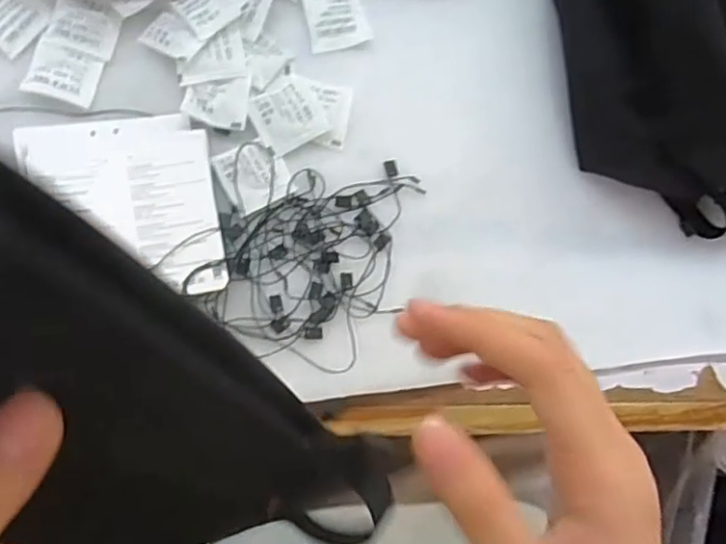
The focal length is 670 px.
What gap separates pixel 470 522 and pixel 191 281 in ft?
0.711

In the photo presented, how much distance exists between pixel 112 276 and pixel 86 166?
0.256 metres

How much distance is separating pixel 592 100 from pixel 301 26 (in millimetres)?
188

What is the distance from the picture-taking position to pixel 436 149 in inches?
16.87

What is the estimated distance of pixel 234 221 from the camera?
381mm

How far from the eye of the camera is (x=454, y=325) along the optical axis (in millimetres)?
216

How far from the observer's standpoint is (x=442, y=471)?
20.5 cm

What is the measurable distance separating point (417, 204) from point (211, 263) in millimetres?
133

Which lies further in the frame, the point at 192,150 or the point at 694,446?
the point at 694,446

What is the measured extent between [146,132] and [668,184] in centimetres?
32.0

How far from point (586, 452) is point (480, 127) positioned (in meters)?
0.277

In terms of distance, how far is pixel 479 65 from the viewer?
1.465 feet

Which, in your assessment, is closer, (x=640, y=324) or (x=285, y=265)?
(x=285, y=265)

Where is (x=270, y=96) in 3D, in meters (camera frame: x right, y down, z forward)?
(-0.055, -0.104, 0.390)

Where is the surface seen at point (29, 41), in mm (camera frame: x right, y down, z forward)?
(-193, -134, 366)

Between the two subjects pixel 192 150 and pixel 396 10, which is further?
pixel 396 10

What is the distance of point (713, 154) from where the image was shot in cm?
41.7

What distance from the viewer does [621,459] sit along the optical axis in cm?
21.0

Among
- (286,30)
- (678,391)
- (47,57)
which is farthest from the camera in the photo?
(678,391)

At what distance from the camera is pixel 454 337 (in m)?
0.216

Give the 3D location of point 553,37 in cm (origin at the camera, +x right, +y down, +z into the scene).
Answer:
(12.4, -15.5, 45.6)

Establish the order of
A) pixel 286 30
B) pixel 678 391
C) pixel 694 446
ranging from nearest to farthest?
pixel 286 30 → pixel 678 391 → pixel 694 446

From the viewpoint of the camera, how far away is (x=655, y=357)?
17.78 inches
